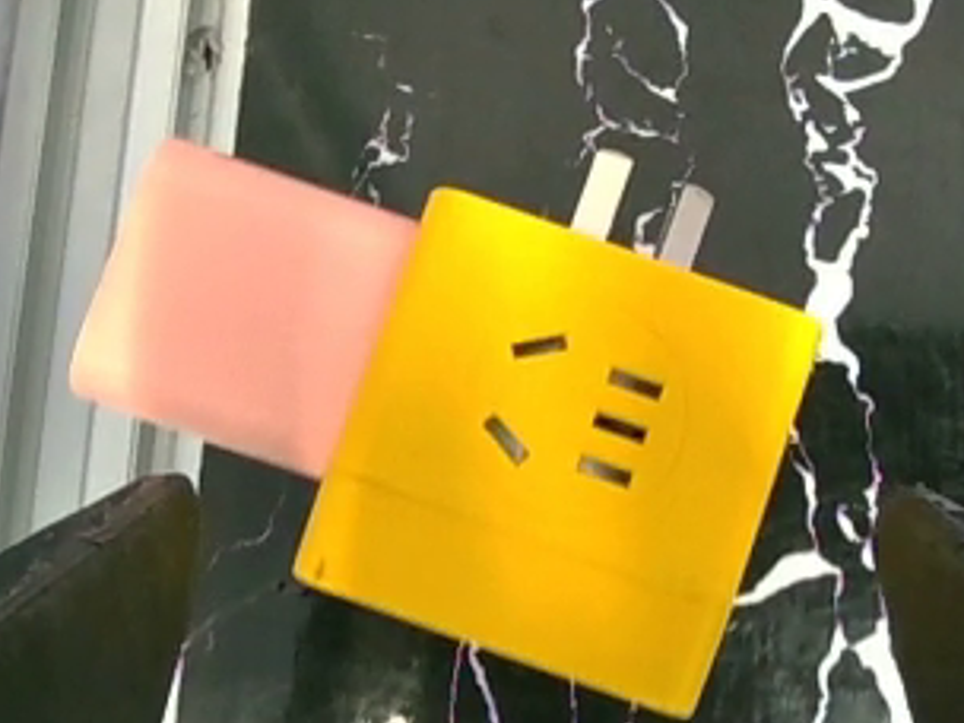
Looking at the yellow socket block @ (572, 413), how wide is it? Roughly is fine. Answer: roughly 6 cm
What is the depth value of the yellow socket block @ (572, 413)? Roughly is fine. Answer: roughly 17 cm
